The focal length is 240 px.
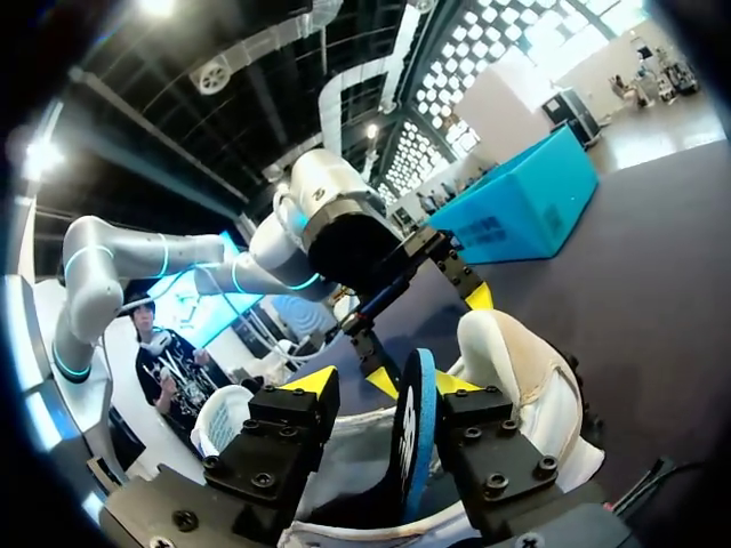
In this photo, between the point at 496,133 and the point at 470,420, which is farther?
the point at 496,133

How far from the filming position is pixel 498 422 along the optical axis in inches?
2.58

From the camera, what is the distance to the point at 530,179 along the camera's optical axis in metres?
0.28

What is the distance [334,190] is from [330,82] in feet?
19.19

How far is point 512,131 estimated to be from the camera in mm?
4190

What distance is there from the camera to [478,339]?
0.10 meters

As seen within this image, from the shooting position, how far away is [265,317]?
12.302 feet

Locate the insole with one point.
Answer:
[414, 427]

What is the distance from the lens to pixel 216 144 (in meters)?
3.82

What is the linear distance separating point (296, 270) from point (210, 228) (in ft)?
23.02

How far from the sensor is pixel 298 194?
305mm

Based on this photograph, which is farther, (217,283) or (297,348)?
(297,348)

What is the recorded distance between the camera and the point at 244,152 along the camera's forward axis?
467.1cm

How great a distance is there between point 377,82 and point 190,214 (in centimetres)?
594.6

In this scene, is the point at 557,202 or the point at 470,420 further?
the point at 557,202

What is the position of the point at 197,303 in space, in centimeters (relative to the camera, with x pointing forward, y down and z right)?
(141.9, 16.9, -139.3)

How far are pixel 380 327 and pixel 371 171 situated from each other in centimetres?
844.2

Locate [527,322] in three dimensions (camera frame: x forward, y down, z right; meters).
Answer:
(0.236, 0.048, 0.165)
